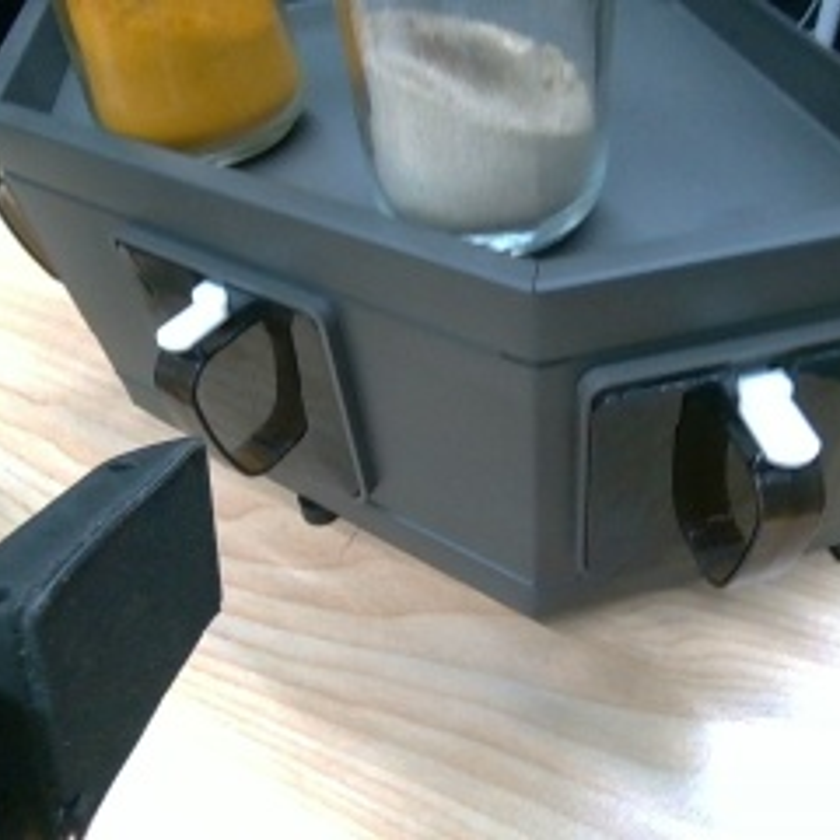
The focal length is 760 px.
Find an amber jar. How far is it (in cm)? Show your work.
Pixel: (183, 61)
Edge pixels: (82, 82), (299, 82)
Apparent span = 299 - 82 = 217 px
Real span: about 5.6 cm
Distance = focal length * real span / apparent span = 760 * 5.6 / 217 = 19.6 cm
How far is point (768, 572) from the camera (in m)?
0.161
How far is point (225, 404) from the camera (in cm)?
20.0
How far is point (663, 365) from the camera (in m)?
0.150
